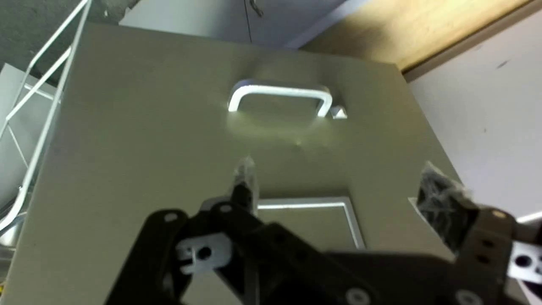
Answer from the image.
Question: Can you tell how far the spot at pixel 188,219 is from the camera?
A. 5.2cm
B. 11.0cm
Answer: B

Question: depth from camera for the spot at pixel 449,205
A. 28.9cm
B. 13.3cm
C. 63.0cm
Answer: B

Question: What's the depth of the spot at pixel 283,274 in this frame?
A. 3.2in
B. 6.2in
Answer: A

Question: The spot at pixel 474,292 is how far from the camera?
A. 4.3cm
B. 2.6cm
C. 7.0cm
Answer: C

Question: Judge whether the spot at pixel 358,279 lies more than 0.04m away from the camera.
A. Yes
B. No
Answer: A

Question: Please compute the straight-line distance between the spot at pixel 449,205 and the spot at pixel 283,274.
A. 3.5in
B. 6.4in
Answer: A

